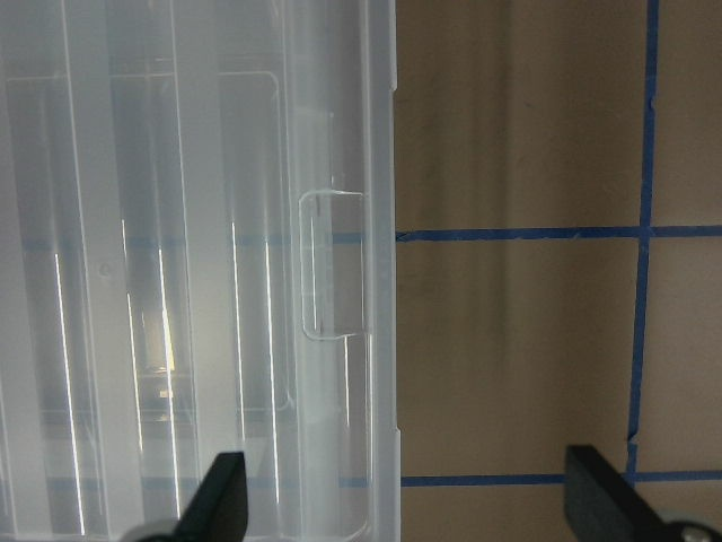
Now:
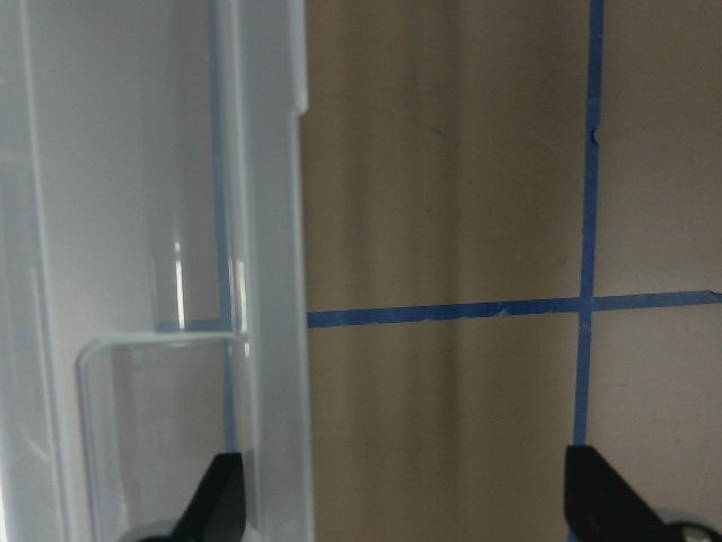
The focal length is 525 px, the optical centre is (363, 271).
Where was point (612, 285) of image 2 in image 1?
[667, 218]
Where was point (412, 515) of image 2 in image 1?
[506, 381]
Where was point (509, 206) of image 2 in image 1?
[582, 157]
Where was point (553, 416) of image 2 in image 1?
[617, 316]
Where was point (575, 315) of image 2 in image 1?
[635, 240]
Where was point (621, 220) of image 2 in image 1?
[674, 168]
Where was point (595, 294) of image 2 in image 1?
[652, 224]
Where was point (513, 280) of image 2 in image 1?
[586, 212]
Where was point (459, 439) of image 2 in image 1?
[542, 329]
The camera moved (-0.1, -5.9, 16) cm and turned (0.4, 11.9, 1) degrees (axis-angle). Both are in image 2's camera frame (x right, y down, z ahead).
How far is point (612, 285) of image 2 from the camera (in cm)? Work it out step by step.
Match in image 1: (667, 218)
Lens distortion: small
Corrected for the turn = (667, 218) rotated by (-0.4, -11.9, -1) degrees = (534, 222)
Parallax in x = 534 − 612 = -78 px
Pixels from centre = 534 − 363 = 171 px
Depth = (focal length × move right − pixels from centre × move ahead) / parallax = (525 × (-0.1) − 171 × 16) / (-78) = (-52.5 − 2736) / (-78) = -2788.5 / (-78) = 35.8 cm
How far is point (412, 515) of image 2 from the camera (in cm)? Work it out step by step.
Match in image 1: (506, 381)
Lens distortion: small
Corrected for the turn = (506, 381) rotated by (-0.4, -11.9, -1) degrees = (396, 380)
Parallax in y = 380 − 515 = -135 px
Pixels from centre = 380 − 271 = 109 px
Depth = (focal length × move down − pixels from centre × move ahead) / parallax = (525 × (-5.9) − 109 × 16) / (-135) = (-3097.5 − 1744) / (-135) = -4841.5 / (-135) = 35.9 cm
